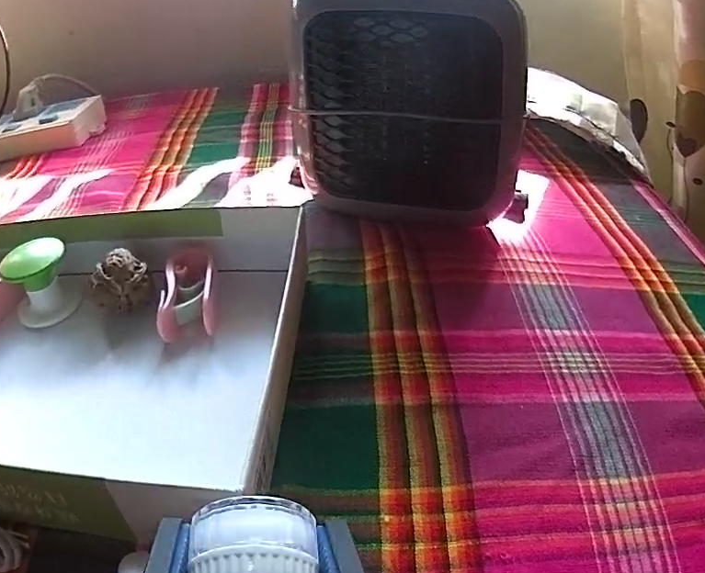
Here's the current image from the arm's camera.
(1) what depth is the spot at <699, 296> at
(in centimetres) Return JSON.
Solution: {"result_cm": 26.6}
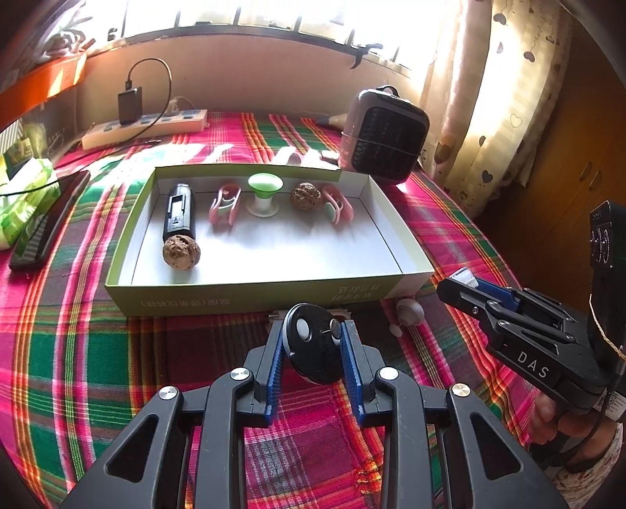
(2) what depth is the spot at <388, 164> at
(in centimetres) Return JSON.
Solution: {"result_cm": 30.4}
